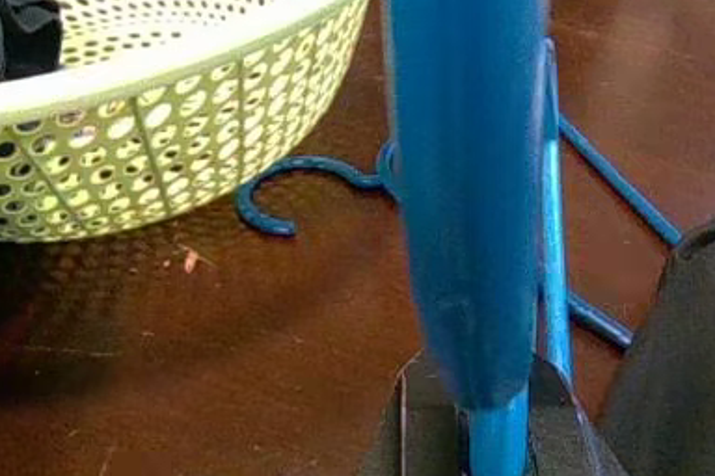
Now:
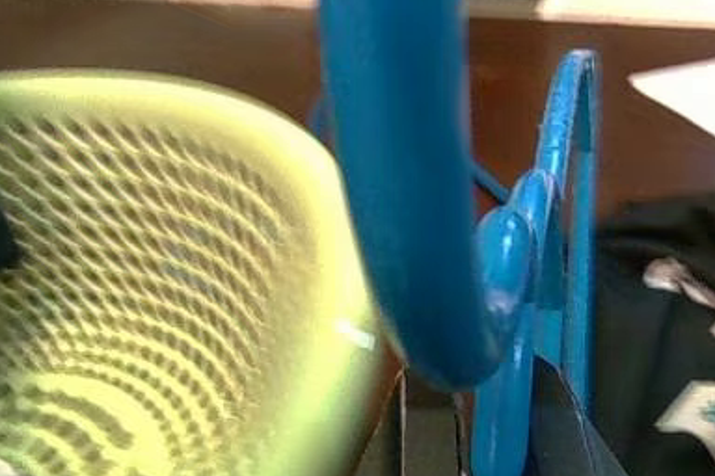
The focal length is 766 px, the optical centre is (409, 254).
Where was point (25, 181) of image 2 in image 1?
hidden
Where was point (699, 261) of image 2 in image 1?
out of view
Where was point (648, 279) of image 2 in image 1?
out of view
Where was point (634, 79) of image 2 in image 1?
out of view
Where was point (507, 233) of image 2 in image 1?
moved
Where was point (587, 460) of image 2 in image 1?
on the gripper
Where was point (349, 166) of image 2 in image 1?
on the gripper
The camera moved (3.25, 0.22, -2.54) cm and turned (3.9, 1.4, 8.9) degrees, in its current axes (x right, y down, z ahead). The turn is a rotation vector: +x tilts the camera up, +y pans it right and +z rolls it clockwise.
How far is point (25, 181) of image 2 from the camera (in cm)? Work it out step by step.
Match in image 1: hidden, so can't triangulate
Depth ≈ 32.3 cm
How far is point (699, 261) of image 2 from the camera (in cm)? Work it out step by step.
Match in image 1: out of view, so can't triangulate
Depth ≈ 30.0 cm
